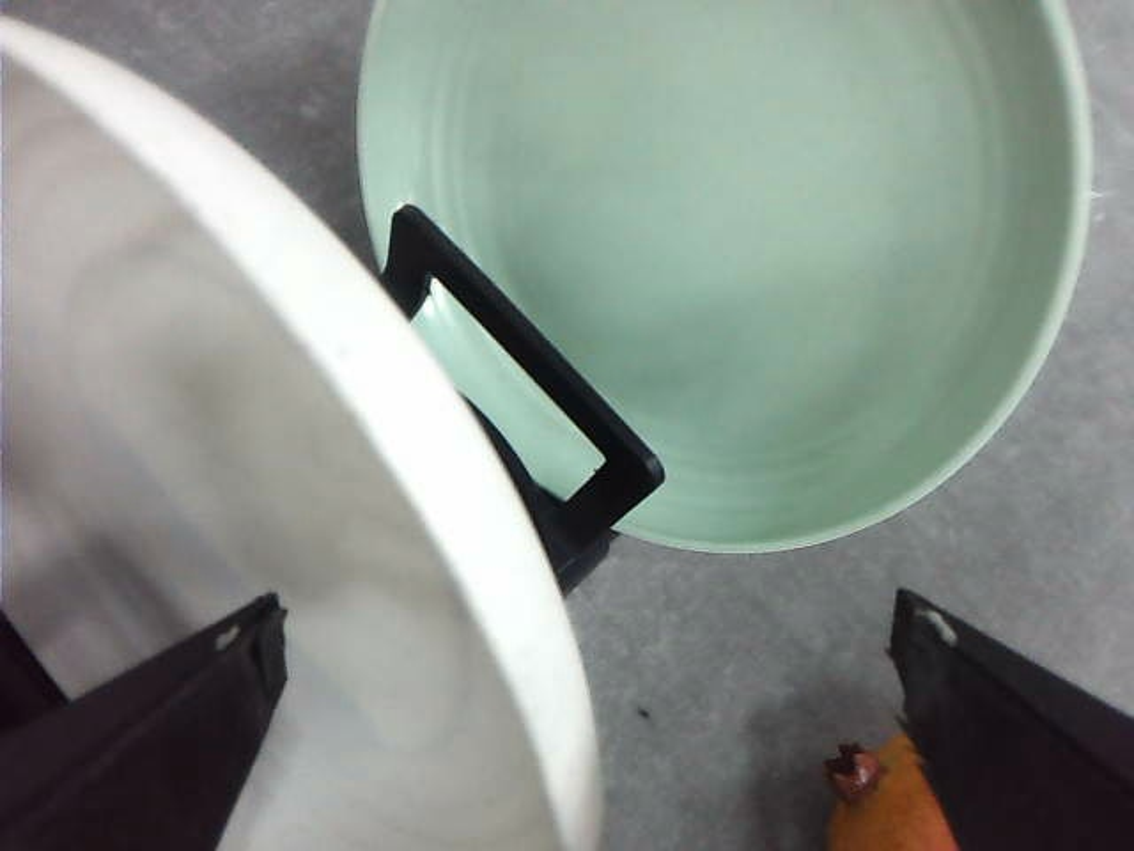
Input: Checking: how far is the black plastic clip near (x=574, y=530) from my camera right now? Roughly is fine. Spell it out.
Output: Two hundred sixty millimetres
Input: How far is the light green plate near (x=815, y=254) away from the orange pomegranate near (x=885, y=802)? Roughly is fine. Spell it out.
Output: One hundred fifty-nine millimetres
